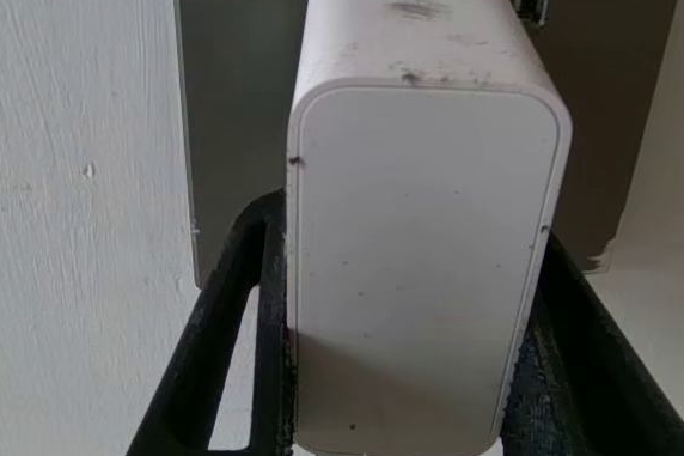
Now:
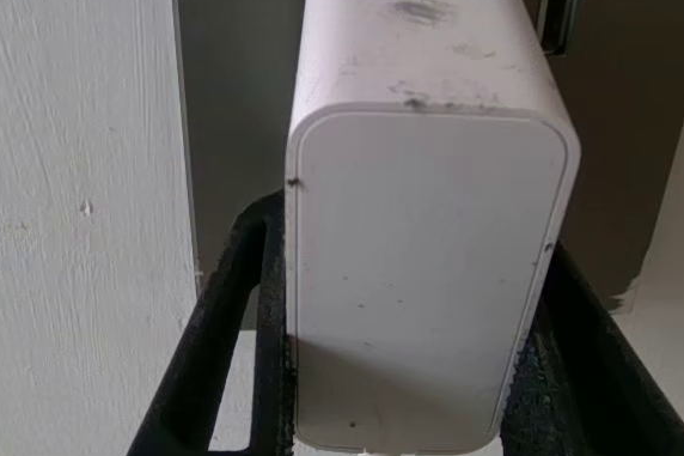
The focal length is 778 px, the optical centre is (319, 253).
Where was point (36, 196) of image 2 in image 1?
[40, 159]
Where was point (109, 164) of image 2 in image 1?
[110, 128]
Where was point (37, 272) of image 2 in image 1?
[41, 232]
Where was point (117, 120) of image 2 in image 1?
[118, 85]
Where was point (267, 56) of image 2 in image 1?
[260, 22]
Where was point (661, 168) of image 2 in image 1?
[634, 133]
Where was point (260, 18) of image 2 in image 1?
out of view
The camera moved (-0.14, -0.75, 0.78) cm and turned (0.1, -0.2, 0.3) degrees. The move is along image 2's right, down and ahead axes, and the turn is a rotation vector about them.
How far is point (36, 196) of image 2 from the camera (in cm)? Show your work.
Same point in image 1: (40, 159)
Lens distortion: small
With the camera's turn undone = (40, 159) rotated by (-0.1, 0.2, -0.3) degrees = (43, 162)
Shift in y = 162 - 196 = -34 px
Pixels from centre = 162 - 253 = -91 px
Depth = (focal length · move down - pixels from centre · move ahead) / shift = (778 · (-0.75) - (-91) · 0.78) / (-34) = (-583.5 - (-70.98)) / (-34) = -512.52 / (-34) = 15.1 cm
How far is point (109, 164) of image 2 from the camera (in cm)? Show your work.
Same point in image 1: (110, 128)
Lens distortion: small
With the camera's turn undone = (110, 128) rotated by (-0.1, 0.2, -0.3) degrees = (112, 131)
Shift in y = 131 - 164 = -33 px
Pixels from centre = 131 - 253 = -122 px
Depth = (focal length · move down - pixels from centre · move ahead) / shift = (778 · (-0.75) - (-122) · 0.78) / (-33) = (-583.5 - (-95.16)) / (-33) = -488.34 / (-33) = 14.8 cm
